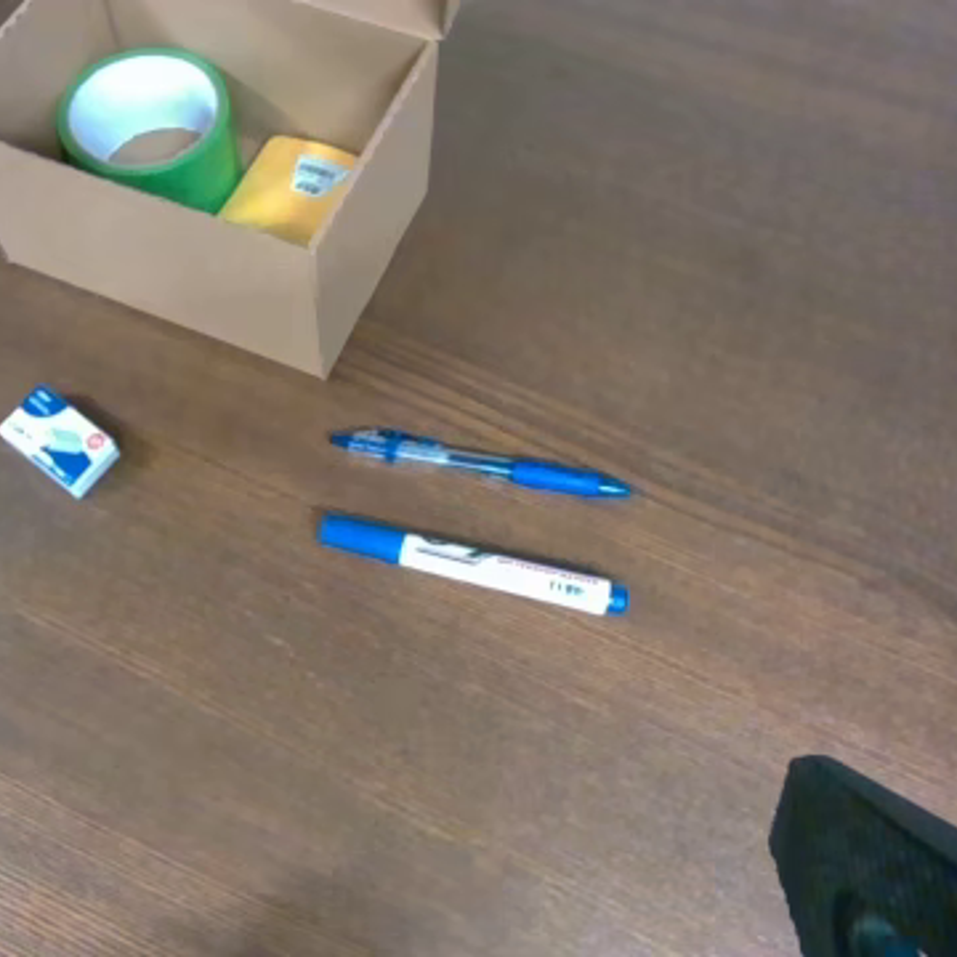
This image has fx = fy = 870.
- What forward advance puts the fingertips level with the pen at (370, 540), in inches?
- 11 in
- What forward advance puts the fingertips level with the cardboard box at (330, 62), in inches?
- 16 in
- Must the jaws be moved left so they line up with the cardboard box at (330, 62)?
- yes
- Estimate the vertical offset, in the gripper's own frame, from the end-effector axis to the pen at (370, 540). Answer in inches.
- 5 in down
